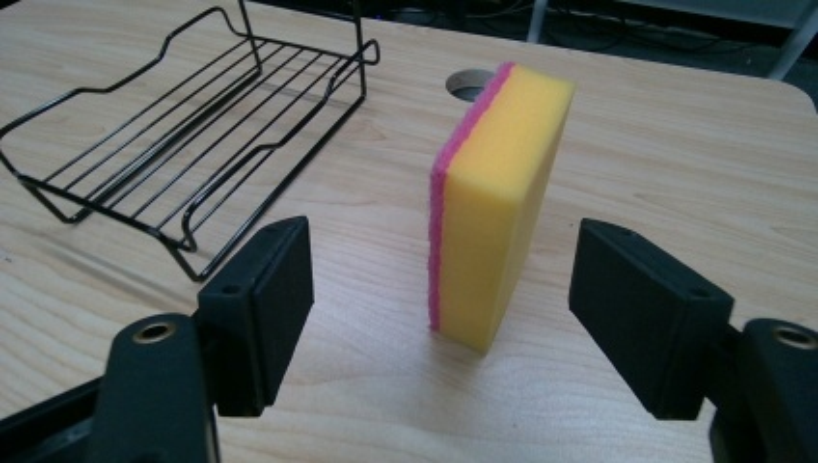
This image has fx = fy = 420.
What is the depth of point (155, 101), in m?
0.351
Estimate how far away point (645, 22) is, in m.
1.745
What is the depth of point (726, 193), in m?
0.264
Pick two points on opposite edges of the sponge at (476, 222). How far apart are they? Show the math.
Physical size: about 12.3 cm
Edges: (444, 335), (522, 66)
Apparent size = sqrt((522 - 444)^2 + (335 - 66)^2) = 280 px
